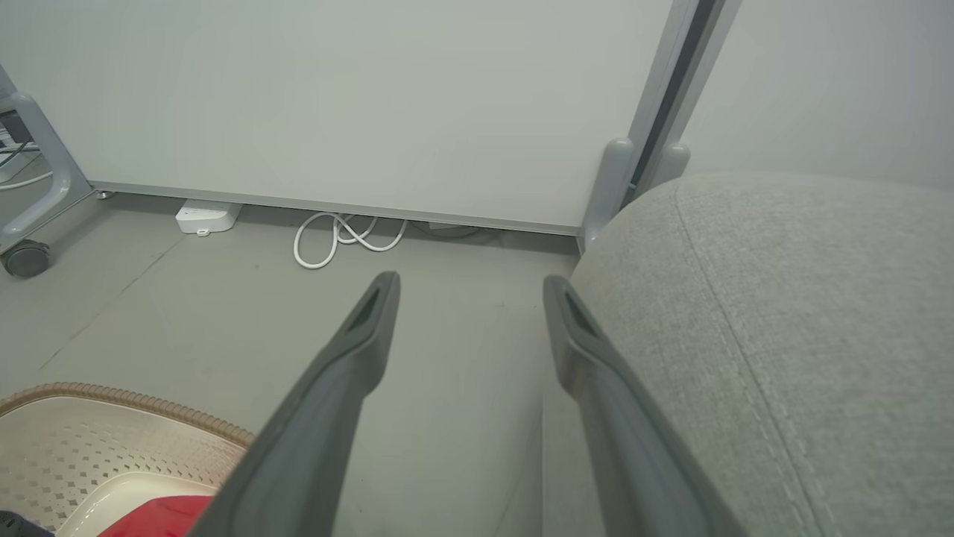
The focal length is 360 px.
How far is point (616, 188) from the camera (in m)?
0.560
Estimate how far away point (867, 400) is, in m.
0.111
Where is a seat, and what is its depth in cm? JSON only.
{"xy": [782, 336], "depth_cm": 13.7}
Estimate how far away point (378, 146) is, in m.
0.556
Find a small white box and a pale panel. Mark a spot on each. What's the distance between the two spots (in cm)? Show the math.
Small white box: at (206, 216), depth ~ 67.1 cm
Pale panel: at (336, 96), depth ~ 50.9 cm
Gap in the image plane ~ 33.9 cm
Depth gap = 67.1 - 50.9 = 16.2 cm
Straight-line distance = sqrt(gap in the image plane**2 + depth gap**2) = sqrt(33.9**2 + 16.2**2) = 37.6 cm
